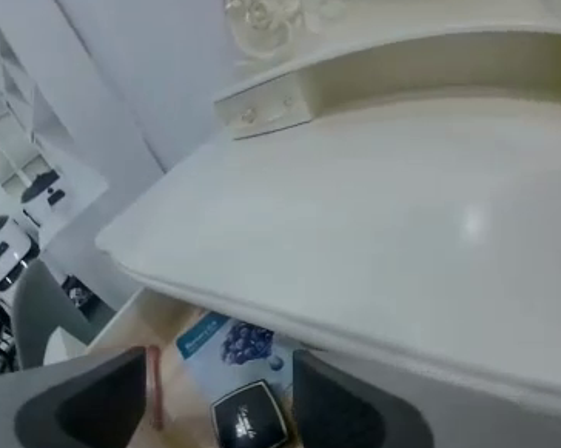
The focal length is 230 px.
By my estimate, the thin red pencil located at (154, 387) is 0.222 m from the camera.
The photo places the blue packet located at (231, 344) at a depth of 0.254 m.
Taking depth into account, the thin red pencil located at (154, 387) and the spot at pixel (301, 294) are 0.249 m apart.
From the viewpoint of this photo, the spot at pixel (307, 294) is 0.126 m away.
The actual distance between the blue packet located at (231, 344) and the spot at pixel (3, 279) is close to 2.231 m.
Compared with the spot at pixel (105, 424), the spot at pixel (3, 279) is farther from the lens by 0.944 m.
